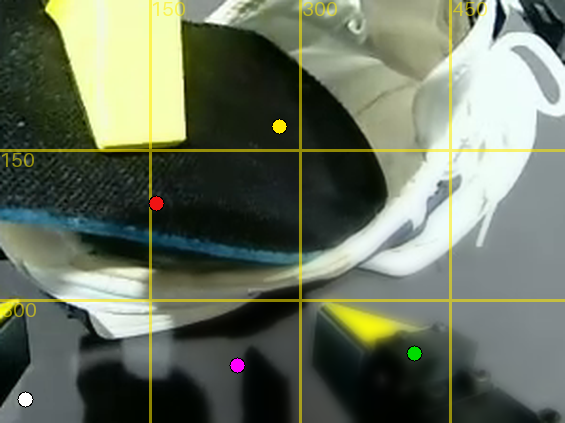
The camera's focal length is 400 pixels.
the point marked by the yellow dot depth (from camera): 0.11 metres
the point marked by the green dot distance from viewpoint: 0.08 metres
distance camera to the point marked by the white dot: 0.15 metres
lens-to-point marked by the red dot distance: 0.07 metres
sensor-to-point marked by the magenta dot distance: 0.18 metres
